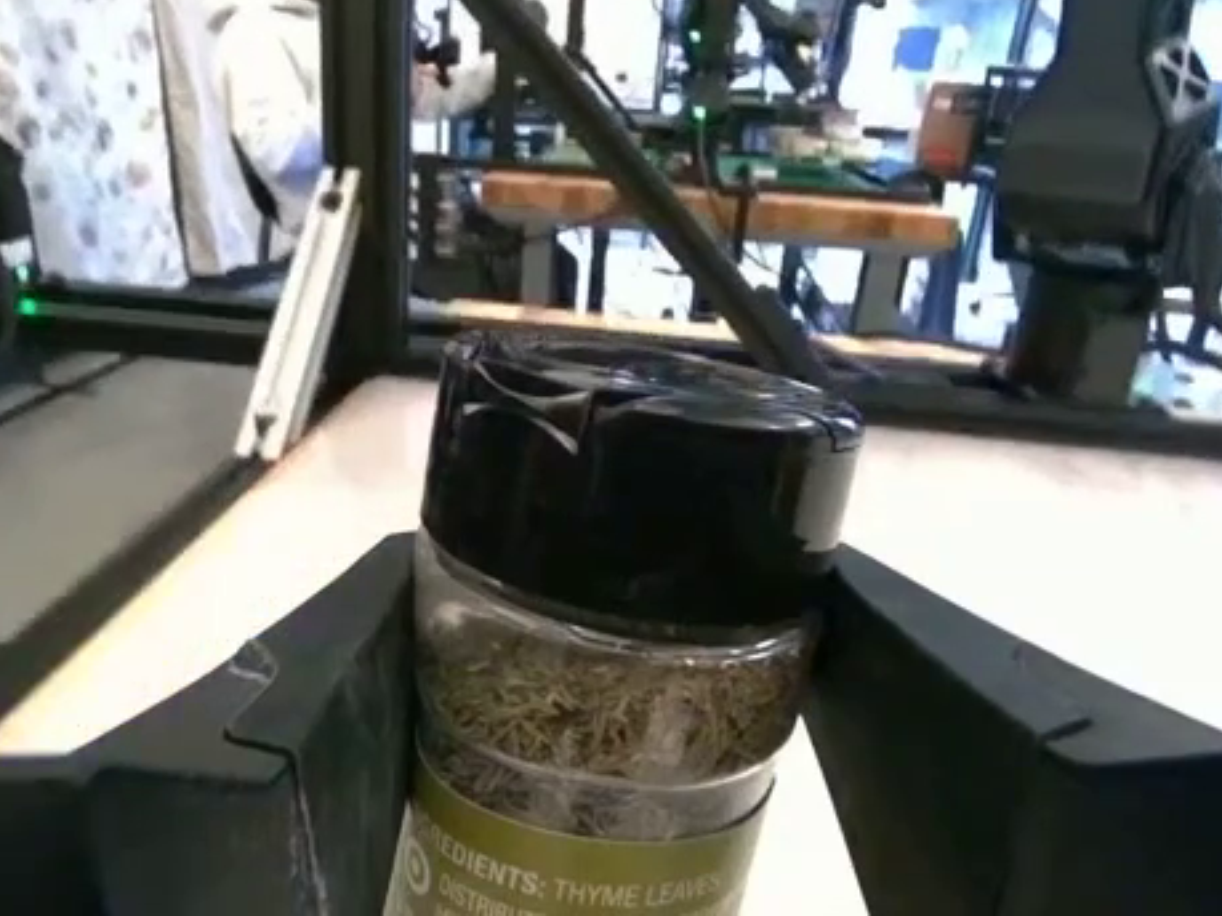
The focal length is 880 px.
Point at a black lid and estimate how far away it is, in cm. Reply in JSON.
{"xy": [637, 499], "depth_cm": 7.8}
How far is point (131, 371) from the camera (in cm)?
48.3
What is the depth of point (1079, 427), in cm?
43.7
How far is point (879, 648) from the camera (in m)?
0.083
